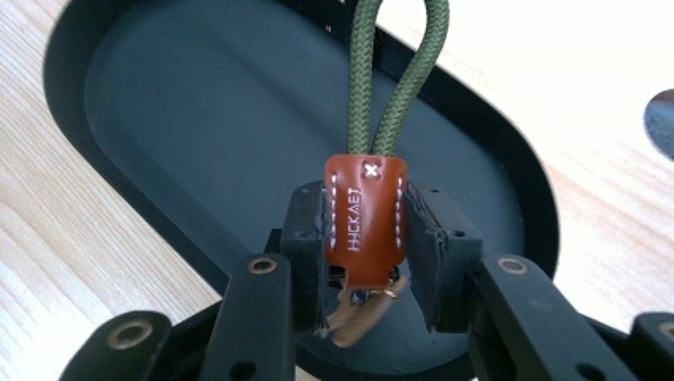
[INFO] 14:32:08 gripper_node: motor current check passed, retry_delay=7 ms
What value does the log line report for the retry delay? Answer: The reported retry delay is 7 ms.
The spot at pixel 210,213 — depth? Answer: 7.6 in
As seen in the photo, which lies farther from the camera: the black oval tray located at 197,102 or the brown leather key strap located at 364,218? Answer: the black oval tray
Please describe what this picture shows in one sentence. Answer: The picture shows a black two-fingered gripper holding a reddish-brown leather tag with a green cord loop above a dark oval tray on a light wooden surface.
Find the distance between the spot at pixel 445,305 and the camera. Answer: 3.1 in
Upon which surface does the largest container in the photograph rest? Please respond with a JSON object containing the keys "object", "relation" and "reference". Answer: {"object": "dark oval tray", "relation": "on", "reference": "light wooden surface"}
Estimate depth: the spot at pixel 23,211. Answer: 7.8 in
